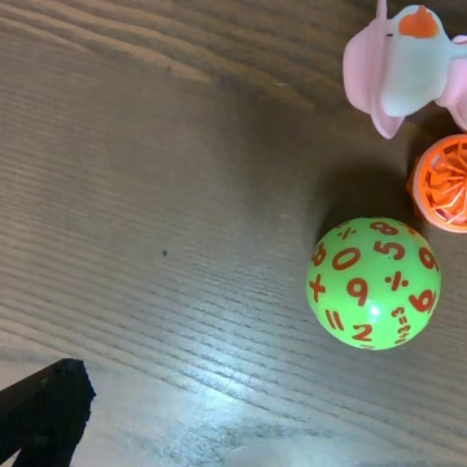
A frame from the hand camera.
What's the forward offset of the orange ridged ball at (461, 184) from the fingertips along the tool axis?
0.136m
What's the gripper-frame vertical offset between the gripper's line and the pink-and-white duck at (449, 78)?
Up: 0.051m
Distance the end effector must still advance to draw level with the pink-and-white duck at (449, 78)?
0.145m
